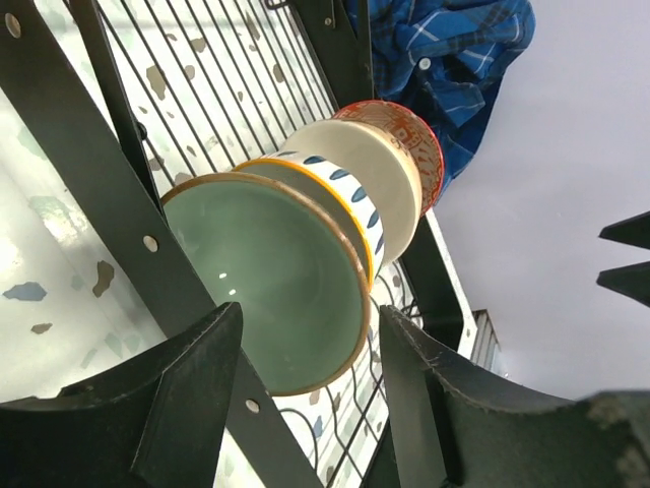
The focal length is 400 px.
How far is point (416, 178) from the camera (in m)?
0.271
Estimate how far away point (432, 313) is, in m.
0.466
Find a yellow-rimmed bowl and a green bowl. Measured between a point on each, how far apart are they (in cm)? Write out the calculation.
Yellow-rimmed bowl: at (326, 183), depth ≈ 20.3 cm
Green bowl: at (265, 249), depth ≈ 19.0 cm
Difference in the image plane ≈ 4.4 cm
Depth difference = 20.3 − 19.0 = 1.3 cm
Total distance = √(difference in the image plane² + depth difference²) = √(4.4² + 1.3²) = 4.6 cm
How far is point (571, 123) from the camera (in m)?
0.557
